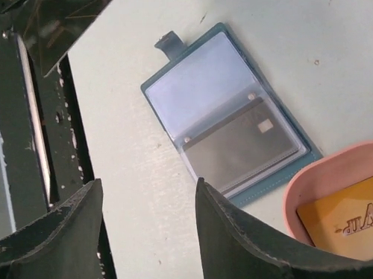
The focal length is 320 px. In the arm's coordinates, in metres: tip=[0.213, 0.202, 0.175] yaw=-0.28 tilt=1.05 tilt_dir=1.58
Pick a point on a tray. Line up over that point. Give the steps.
Tray: pixel (348, 167)
Going straight down, the gripper lands at: (228, 184)
Offset right in the picture ~ 0.094 m
Offset up in the picture ~ 0.013 m
Picture right, in the arm's axes = (cos(yaw), sin(yaw)) = (cos(-0.28), sin(-0.28)) = (0.961, -0.276)
Picture up, in the arm's axes = (-sin(yaw), cos(yaw)) = (0.276, 0.961)
Move = offset right * picture right + offset up * picture up = 0.094 * (0.961, -0.276) + 0.013 * (0.276, 0.961) = (0.094, -0.013) m
New position = tip + move = (0.213, 0.202) + (0.094, -0.013) = (0.307, 0.189) m
Distance to move = sqrt(0.094**2 + (-0.013)**2) = 0.095 m
Lined up to begin with (within 0.02 m)? 0.095 >= 0.02, so no
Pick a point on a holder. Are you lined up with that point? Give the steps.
Holder: pixel (206, 84)
Going straight down, the gripper lands at: (228, 184)
Offset right in the picture ~ -0.016 m
Offset up in the picture ~ 0.093 m
Picture right, in the arm's axes = (cos(yaw), sin(yaw)) = (cos(-0.28), sin(-0.28)) = (0.961, -0.276)
Picture up, in the arm's axes = (-sin(yaw), cos(yaw)) = (0.276, 0.961)
Move = offset right * picture right + offset up * picture up = -0.016 * (0.961, -0.276) + 0.093 * (0.276, 0.961) = (0.010, 0.094) m
New position = tip + move = (0.213, 0.202) + (0.010, 0.094) = (0.223, 0.296) m
Distance to move = sqrt(0.010**2 + 0.094**2) = 0.095 m
Lined up (within 0.02 m)? 0.095 >= 0.02, so no
